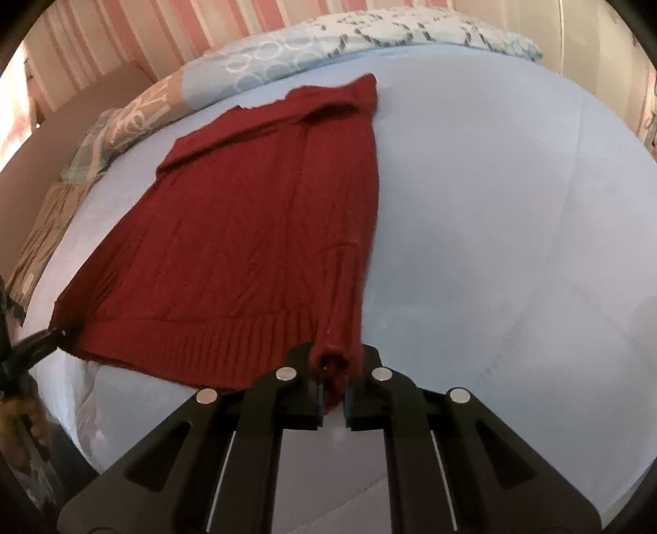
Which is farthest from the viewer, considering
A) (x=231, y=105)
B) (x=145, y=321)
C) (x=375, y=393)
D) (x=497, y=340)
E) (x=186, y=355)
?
(x=231, y=105)

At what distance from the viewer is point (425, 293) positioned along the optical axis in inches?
6.50

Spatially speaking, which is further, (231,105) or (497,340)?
(231,105)

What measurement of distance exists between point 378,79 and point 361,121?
234 millimetres

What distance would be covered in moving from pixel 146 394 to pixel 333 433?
7.03 inches

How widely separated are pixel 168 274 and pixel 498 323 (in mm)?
290

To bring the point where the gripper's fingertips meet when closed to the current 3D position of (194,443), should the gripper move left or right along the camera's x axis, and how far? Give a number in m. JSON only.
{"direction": "left", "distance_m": 0.036}

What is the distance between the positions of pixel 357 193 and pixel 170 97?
2.980 feet

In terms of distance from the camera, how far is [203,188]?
0.30 meters

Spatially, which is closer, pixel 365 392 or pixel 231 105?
pixel 365 392

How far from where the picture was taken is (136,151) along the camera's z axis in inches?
27.80

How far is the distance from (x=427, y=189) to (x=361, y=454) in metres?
0.22

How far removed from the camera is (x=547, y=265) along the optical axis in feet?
0.48

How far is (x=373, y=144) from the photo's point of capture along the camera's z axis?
267 millimetres

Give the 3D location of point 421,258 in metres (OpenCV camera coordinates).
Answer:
(0.069, -0.003, 0.181)

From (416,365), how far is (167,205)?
366 mm

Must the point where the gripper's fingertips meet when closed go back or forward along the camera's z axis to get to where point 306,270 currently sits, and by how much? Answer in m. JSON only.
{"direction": "forward", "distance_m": 0.044}

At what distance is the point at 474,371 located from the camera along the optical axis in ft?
0.42

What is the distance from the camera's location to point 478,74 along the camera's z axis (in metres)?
0.38

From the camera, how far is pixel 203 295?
19.2 cm

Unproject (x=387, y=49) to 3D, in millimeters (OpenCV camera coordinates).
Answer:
(170, -625, 532)

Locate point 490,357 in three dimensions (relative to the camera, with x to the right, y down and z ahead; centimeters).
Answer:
(10.2, 6.0, 12.8)

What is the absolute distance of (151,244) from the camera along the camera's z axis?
265 millimetres

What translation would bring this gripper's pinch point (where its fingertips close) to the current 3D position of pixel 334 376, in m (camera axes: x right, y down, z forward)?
(0.001, 0.006, -0.041)

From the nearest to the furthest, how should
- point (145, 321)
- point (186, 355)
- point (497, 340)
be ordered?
point (497, 340), point (186, 355), point (145, 321)

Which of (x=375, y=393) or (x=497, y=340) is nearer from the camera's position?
(x=375, y=393)

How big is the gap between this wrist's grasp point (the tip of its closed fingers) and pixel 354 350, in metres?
0.04
